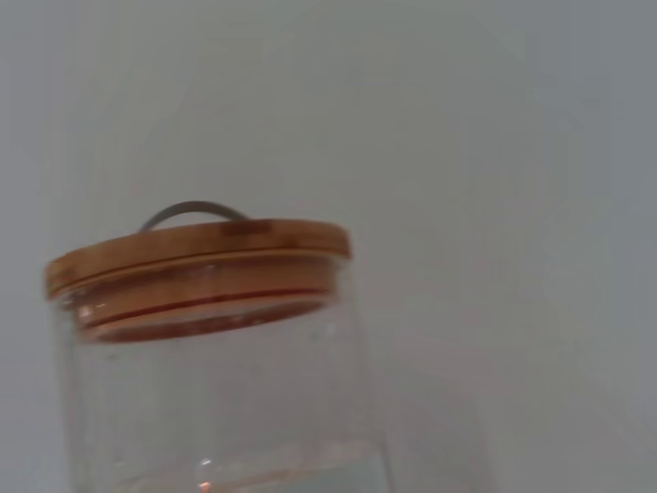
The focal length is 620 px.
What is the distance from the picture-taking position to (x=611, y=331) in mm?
394

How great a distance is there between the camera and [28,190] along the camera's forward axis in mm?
398

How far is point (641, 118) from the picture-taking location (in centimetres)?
39.2

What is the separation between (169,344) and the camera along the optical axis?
0.303m

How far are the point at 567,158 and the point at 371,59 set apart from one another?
0.144 meters

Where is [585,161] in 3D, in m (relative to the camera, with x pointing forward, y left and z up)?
(0.405, -0.161, 0.056)

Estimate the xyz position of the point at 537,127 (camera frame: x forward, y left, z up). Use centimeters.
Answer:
(41.2, -13.3, 7.9)

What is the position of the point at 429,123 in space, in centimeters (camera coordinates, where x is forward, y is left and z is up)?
(41.3, -6.2, 8.3)

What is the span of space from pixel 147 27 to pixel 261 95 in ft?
0.286

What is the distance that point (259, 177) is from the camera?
0.403m

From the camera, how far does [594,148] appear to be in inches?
15.85

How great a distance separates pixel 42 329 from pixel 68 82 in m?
0.160

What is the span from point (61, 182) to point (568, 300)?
0.333m

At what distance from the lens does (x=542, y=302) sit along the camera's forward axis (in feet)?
1.352

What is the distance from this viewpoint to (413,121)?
41.3 centimetres

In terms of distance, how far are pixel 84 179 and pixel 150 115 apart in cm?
5.8

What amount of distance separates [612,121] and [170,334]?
0.299 metres

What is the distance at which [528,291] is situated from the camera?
41.6 centimetres
